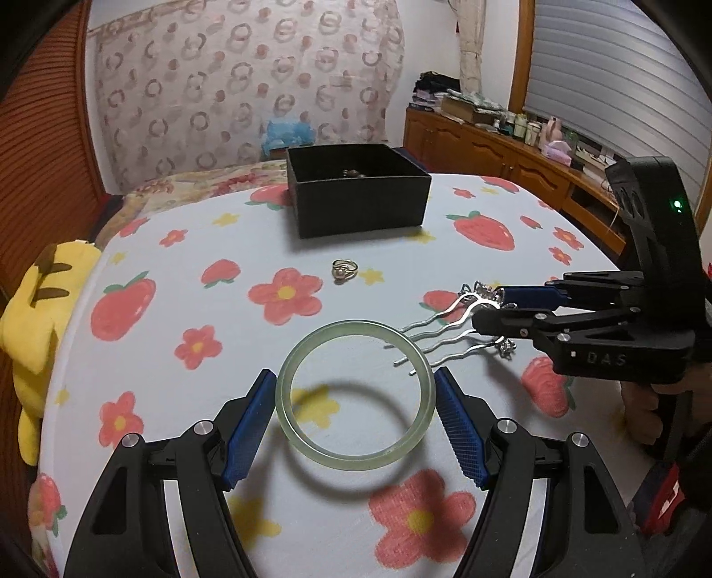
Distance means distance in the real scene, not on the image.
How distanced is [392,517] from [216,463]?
90 mm

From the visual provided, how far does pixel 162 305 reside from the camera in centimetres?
18.3

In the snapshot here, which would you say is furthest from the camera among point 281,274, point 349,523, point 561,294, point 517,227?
point 517,227

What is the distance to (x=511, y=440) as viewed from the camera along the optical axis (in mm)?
64

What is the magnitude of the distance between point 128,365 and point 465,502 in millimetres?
230

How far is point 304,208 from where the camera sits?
22.4cm

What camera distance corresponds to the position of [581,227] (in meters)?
0.93

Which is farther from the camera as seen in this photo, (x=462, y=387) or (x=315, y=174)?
(x=315, y=174)

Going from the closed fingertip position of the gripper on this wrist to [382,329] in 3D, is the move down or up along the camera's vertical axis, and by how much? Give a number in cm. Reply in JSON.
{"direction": "up", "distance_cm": 2.2}

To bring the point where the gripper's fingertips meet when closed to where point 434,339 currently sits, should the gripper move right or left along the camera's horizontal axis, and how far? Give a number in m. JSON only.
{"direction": "right", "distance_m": 0.052}

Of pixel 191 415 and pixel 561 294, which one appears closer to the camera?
pixel 191 415

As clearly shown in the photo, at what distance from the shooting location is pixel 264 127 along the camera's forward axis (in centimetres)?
164.1

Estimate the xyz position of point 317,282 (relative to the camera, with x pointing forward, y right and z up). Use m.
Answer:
(0.208, -0.029, 0.015)

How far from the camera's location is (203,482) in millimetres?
50

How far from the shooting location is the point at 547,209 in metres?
0.36

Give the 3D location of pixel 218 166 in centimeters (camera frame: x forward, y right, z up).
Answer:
(168.6, -103.6, 103.1)

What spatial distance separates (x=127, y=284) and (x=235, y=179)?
41.96 inches

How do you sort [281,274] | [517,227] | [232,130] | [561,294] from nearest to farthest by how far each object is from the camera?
[561,294]
[281,274]
[517,227]
[232,130]

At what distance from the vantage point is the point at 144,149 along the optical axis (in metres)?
1.30

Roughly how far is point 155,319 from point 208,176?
4.093 ft

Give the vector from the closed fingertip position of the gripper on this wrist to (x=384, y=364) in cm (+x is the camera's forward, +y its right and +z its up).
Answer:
(3.1, 1.7, -0.3)

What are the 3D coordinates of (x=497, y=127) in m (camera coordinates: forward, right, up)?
(1.345, 0.927, 1.148)

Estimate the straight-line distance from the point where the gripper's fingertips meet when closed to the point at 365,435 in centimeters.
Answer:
3.5

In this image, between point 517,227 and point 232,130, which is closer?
point 517,227

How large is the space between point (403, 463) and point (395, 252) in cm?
17.5

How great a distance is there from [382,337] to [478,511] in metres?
0.11

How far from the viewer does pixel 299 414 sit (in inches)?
5.39
